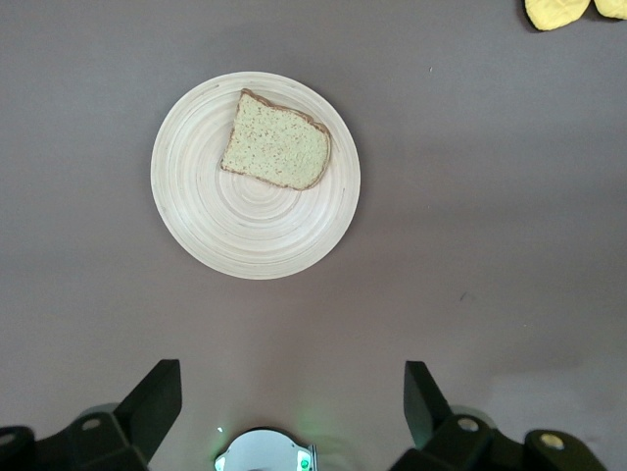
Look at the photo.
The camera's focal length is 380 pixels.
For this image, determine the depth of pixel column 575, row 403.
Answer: Roughly 75.5 cm
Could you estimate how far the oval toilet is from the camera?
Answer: Oval toilet not visible
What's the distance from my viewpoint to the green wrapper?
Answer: No green wrapper in view
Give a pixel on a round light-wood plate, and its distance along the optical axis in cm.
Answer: column 245, row 231, 59.7 cm
